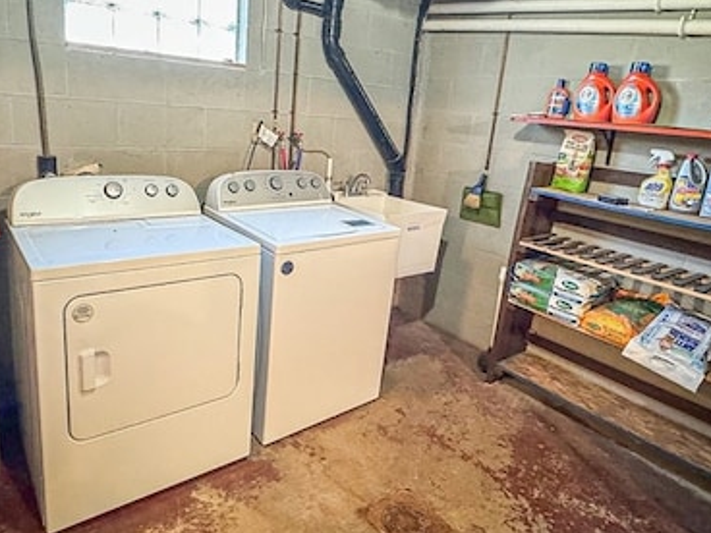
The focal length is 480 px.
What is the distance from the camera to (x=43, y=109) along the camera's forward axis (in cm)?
191

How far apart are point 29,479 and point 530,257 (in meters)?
2.51

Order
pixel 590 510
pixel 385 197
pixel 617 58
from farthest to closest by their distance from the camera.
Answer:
pixel 385 197 → pixel 617 58 → pixel 590 510

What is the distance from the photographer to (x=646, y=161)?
241cm

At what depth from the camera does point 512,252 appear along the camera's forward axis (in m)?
2.67

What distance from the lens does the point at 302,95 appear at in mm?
2705

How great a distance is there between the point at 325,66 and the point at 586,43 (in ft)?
4.58

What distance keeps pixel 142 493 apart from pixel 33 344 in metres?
0.72

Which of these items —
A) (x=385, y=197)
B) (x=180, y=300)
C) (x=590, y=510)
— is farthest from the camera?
(x=385, y=197)

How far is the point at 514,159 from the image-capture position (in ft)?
9.64

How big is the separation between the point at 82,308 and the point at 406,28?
8.74ft

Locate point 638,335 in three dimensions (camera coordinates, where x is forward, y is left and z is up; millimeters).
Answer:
(2312, -1264, -296)

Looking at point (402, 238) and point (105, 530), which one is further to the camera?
point (402, 238)

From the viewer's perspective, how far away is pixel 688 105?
7.42 ft

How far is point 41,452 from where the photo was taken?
150 centimetres

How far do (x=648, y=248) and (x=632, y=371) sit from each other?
0.65 meters

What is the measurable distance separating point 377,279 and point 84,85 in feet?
5.13

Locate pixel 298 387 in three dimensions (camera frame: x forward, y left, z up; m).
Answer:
(2.14, 0.26, -0.52)

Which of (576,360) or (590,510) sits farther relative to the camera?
(576,360)

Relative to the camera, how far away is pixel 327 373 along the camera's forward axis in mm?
2228

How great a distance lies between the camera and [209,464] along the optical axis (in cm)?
191

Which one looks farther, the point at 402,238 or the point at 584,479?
the point at 402,238

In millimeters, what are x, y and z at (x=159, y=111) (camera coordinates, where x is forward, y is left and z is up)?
(2218, 955, 758)
